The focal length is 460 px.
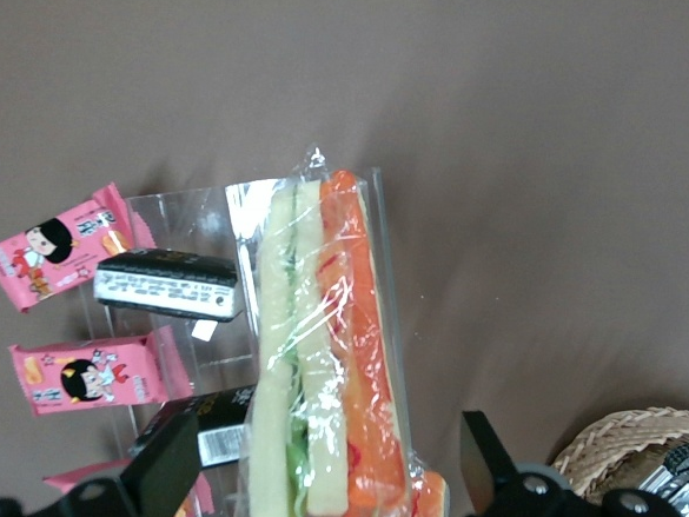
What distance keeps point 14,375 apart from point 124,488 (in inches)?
15.68

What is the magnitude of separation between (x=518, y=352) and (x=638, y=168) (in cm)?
18.3

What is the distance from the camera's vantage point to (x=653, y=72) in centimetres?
34.8

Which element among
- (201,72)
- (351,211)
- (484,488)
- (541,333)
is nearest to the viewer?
(484,488)

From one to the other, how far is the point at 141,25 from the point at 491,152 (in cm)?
29.4

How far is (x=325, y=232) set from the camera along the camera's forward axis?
197 millimetres

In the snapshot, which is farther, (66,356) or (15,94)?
(15,94)

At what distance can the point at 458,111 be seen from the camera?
0.359 m

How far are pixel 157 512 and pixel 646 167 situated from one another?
40.8cm

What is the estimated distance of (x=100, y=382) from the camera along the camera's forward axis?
33.9cm

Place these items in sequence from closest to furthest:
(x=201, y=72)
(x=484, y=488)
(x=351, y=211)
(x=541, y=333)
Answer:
(x=484, y=488), (x=351, y=211), (x=201, y=72), (x=541, y=333)

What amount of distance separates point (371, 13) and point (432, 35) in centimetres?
5.1

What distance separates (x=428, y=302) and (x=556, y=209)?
132 mm

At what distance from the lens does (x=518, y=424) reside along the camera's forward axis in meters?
0.405

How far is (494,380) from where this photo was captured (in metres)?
0.398

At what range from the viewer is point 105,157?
37.7 centimetres

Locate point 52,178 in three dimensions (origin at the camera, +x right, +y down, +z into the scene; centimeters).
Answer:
(-24.1, -6.6, 38.2)

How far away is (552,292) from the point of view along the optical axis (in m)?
0.382

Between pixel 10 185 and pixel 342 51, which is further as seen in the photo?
pixel 10 185

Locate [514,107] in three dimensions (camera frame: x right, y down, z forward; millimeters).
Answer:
(136, -121, 357)

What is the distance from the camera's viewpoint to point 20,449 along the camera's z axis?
1.405 feet

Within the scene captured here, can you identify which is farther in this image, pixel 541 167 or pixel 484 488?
pixel 541 167

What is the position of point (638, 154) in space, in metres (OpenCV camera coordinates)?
(0.241, -0.085, 0.359)
